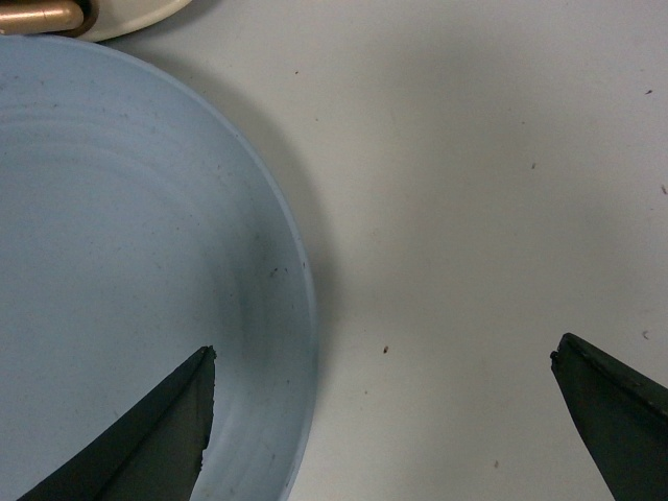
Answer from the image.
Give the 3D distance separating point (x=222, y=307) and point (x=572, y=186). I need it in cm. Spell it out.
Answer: Sixteen centimetres.
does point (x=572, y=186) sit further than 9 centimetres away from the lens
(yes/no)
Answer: Yes.
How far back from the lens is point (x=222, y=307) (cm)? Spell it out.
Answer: Sixteen centimetres.
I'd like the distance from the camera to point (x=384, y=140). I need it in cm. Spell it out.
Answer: Eighteen centimetres.
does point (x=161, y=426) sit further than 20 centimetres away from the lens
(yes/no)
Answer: No.
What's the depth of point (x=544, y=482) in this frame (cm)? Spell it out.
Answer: Sixteen centimetres.
